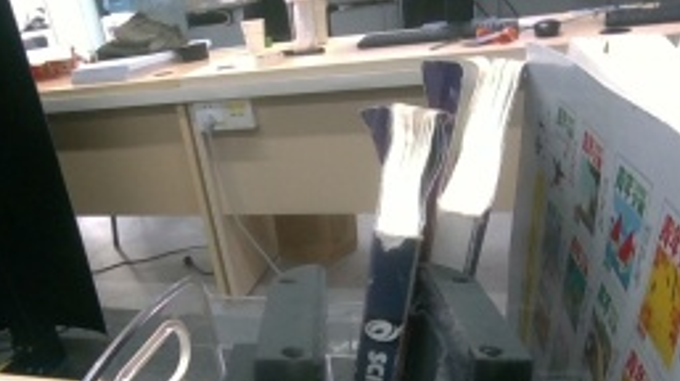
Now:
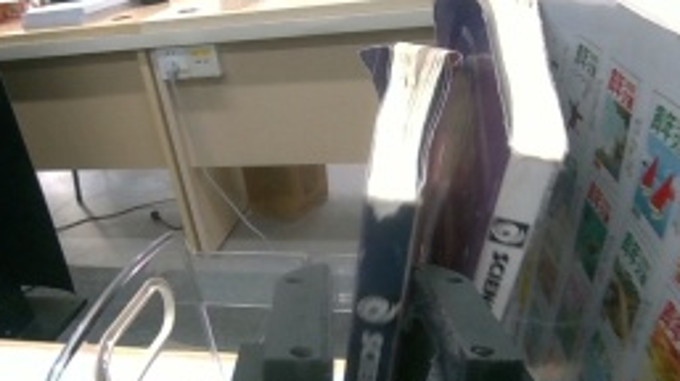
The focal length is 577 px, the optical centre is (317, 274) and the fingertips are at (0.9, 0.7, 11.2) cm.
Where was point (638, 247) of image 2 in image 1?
[610, 298]
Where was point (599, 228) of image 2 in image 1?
[580, 280]
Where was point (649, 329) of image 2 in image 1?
[618, 377]
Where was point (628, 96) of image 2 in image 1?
[597, 157]
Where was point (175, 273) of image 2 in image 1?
[194, 316]
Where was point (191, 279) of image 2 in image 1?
[209, 322]
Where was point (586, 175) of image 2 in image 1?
[568, 230]
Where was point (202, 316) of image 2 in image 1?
[218, 359]
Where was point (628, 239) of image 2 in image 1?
[602, 291]
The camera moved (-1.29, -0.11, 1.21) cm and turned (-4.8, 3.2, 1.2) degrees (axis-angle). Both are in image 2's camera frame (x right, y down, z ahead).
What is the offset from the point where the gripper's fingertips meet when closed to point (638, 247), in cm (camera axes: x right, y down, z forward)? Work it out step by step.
Same point in image 1: (610, 298)
Lens distortion: small
With the camera's turn undone = (610, 298) rotated by (4.8, -3.2, -1.2) degrees = (571, 244)
Parallax in x = 571 - 638 = -67 px
Pixels from centre = 571 - 317 = 254 px
Depth = (focal length * move right - pixels from centre * move ahead) / parallax = (577 * (-1.29) - 254 * 1.21) / (-67) = (-744.33 - 307.34) / (-67) = -1051.67 / (-67) = 15.7 cm
Right of the camera = (x - centre x) * depth / focal length = (638 - 317) * 15.7 / 577 = 8.7 cm
Down from the camera = (y - centre y) * depth / focal length = (247 - 274) * 15.7 / 577 = -0.7 cm
From the fingertips = (right, down, depth) - fingertips = (8.7, -0.7, 15.7) - (0.9, 0.7, 11.2) = (7.8, -1.4, 4.5) cm
Between the fingers? no
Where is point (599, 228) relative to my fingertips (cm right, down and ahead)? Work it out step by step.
Same point in image 1: (580, 280)
Lens distortion: small
With the camera's turn undone = (580, 280) rotated by (4.8, -3.2, -1.2) degrees = (542, 227)
Parallax in x = 542 - 599 = -57 px
Pixels from centre = 542 - 317 = 225 px
Depth = (focal length * move right - pixels from centre * move ahead) / parallax = (577 * (-1.29) - 225 * 1.21) / (-57) = (-744.33 - 272.25) / (-57) = -1016.58 / (-57) = 17.8 cm
Right of the camera = (x - centre x) * depth / focal length = (599 - 317) * 17.8 / 577 = 8.7 cm
Down from the camera = (y - centre y) * depth / focal length = (228 - 274) * 17.8 / 577 = -1.4 cm
From the fingertips = (right, down, depth) - fingertips = (8.7, -1.4, 17.8) - (0.9, 0.7, 11.2) = (7.8, -2.1, 6.6) cm
Between the fingers? no
